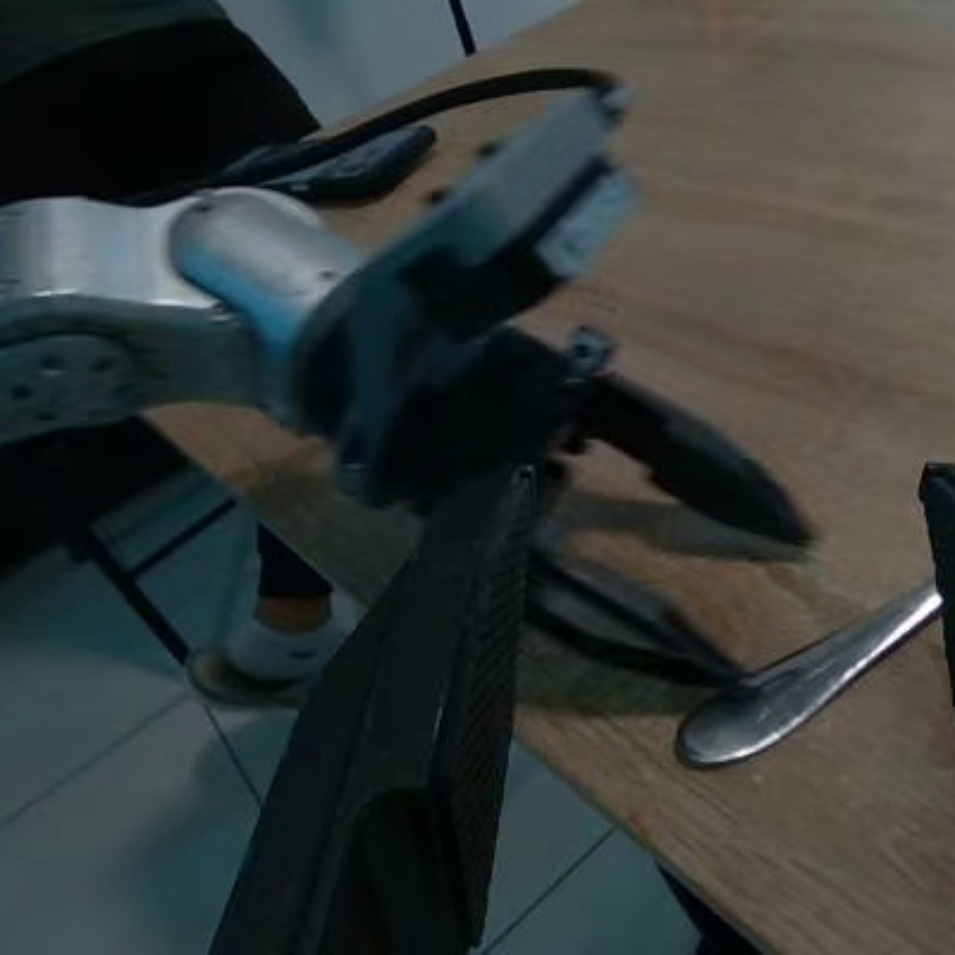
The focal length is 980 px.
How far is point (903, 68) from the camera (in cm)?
49.0
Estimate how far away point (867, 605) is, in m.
0.216
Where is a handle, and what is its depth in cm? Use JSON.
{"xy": [774, 703], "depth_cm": 20.0}
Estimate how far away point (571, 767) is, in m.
0.199
